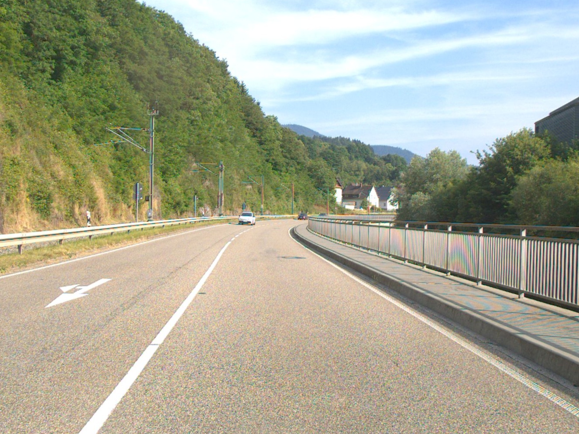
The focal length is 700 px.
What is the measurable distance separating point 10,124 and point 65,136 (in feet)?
58.4

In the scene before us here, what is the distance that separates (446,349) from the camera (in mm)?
8170

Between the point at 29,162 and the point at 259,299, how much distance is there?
1557 inches

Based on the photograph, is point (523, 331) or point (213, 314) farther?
point (213, 314)

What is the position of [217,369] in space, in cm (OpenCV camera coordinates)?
(-70, 141, 684)

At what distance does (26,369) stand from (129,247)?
2270 centimetres

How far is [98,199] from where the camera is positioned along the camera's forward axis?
64.3 m

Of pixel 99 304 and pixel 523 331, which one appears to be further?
pixel 99 304

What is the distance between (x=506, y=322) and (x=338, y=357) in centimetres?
285

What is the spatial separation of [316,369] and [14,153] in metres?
43.3

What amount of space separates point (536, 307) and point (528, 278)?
1447mm

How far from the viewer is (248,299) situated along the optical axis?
12598 millimetres

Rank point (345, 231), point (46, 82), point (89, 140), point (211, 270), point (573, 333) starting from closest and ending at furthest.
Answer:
point (573, 333)
point (211, 270)
point (345, 231)
point (46, 82)
point (89, 140)

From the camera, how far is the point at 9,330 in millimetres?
8807

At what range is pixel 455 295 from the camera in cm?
1214

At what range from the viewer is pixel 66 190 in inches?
2206

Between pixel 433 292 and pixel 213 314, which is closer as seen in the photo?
pixel 213 314

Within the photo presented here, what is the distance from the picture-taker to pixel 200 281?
1557cm

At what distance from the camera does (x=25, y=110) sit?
181 ft

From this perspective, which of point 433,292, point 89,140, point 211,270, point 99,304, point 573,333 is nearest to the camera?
point 573,333

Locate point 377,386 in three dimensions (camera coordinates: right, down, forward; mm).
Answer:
(788, 1440, 6318)

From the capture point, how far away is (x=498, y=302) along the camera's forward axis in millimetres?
11236

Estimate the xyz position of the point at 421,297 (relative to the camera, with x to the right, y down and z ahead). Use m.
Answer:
(2.44, 1.42, 13.09)
